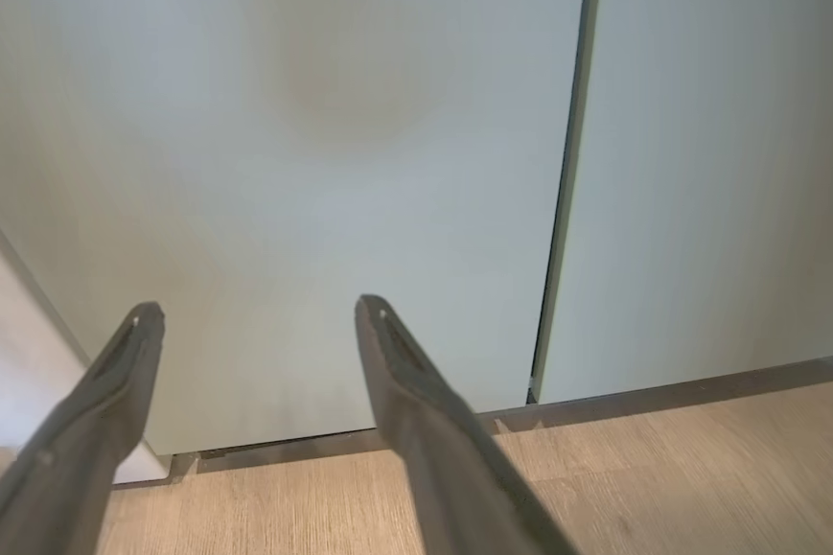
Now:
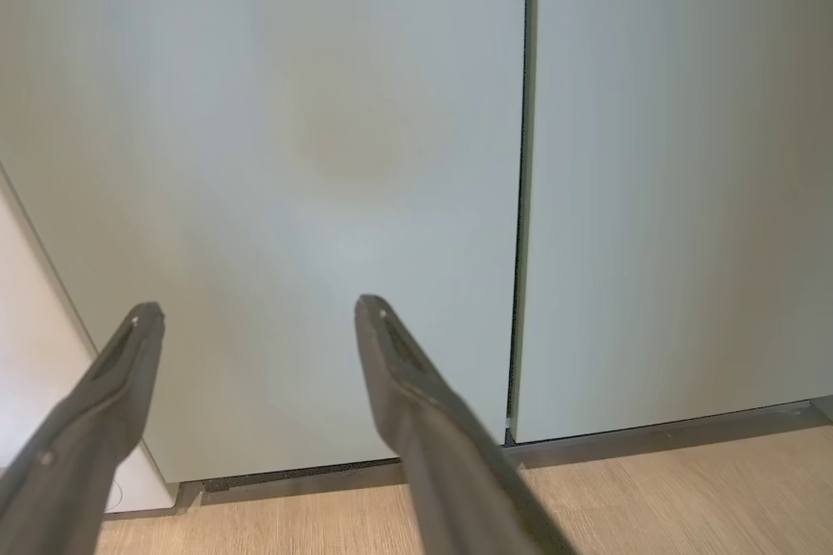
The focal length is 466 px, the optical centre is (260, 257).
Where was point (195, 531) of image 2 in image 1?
[191, 501]
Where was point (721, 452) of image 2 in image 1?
[755, 407]
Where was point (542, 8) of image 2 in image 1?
out of view
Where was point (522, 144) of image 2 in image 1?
[574, 57]
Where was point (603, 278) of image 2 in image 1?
[655, 223]
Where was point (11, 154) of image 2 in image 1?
out of view
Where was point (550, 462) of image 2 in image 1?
[572, 420]
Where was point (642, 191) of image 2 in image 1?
[714, 116]
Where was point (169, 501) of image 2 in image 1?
[162, 473]
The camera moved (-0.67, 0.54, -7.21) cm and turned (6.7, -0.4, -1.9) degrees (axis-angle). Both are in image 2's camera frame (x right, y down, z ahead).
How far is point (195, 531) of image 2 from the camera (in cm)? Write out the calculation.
Same point in image 1: (191, 501)
Lens distortion: small
Without the rotation = (191, 501) rotated by (-6.7, 0.4, 1.9) degrees = (180, 572)
Shift in y = 572 - 531 = 41 px
Pixels from centre = 572 - 257 = 315 px
Depth = (focal length * move down - pixels from centre * move ahead) / shift = (466 * 0.54 - 315 * (-7.21)) / 41 = (251.64 - (-2271.15)) / 41 = 2522.79 / 41 = 61.5 cm
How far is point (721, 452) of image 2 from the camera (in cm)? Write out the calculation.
Same point in image 1: (755, 407)
Lens distortion: too large to triangulate
Estimated depth: about 54.7 cm
